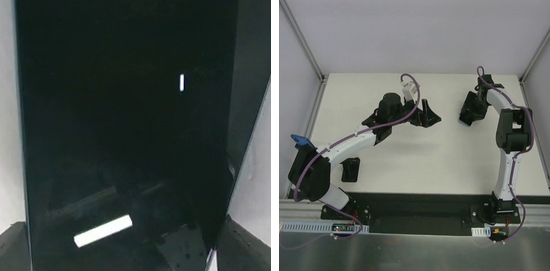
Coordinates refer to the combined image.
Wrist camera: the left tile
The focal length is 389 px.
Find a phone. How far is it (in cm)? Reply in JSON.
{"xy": [119, 128], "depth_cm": 11.7}
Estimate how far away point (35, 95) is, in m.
0.11
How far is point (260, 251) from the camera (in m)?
0.11
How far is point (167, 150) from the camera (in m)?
0.12
